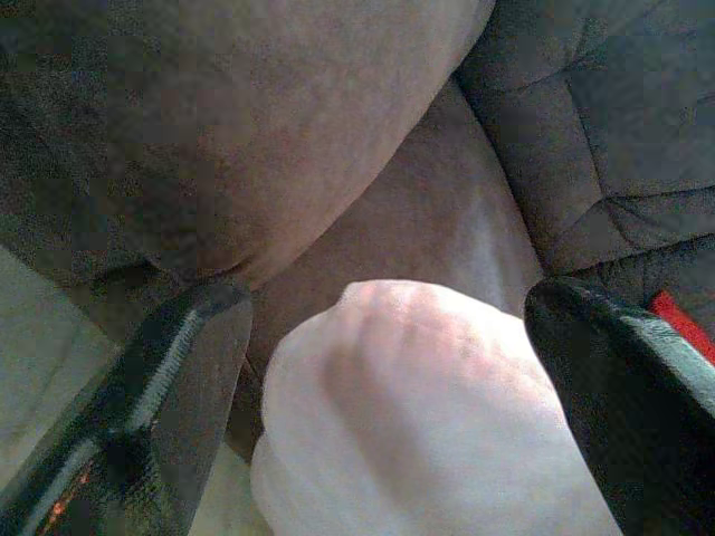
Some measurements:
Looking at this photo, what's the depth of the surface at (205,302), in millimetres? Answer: 78 millimetres
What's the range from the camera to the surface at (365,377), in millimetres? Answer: 158 millimetres
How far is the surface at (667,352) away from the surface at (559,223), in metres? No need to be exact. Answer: 0.74 metres
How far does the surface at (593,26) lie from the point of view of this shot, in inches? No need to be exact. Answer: 22 inches
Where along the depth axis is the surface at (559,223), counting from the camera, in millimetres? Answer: 748 millimetres
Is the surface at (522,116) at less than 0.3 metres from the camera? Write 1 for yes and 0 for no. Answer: 0
